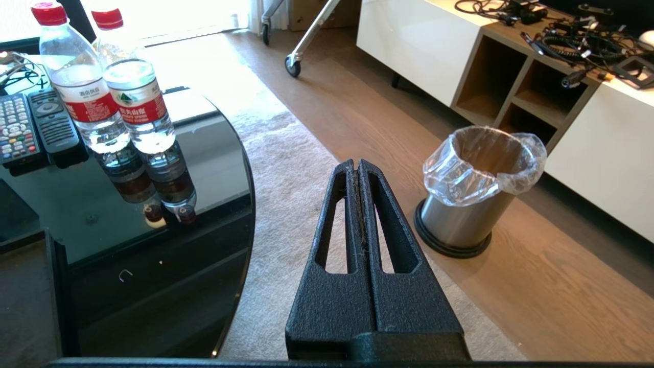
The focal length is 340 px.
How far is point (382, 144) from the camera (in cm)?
128.0
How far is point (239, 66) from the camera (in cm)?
162.2
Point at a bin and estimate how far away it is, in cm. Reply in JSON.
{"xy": [471, 175], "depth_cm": 73.1}
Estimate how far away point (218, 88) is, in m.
1.474
